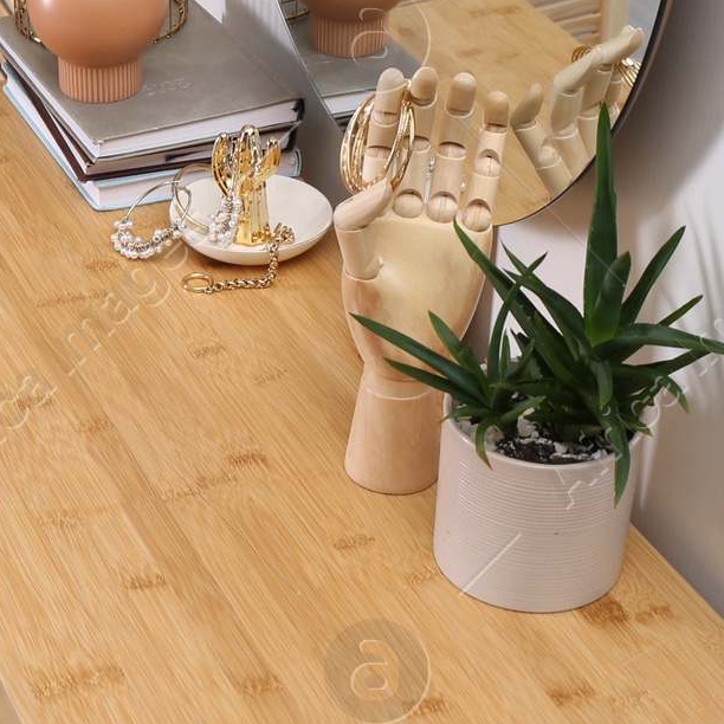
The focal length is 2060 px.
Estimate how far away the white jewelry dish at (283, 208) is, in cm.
140.9
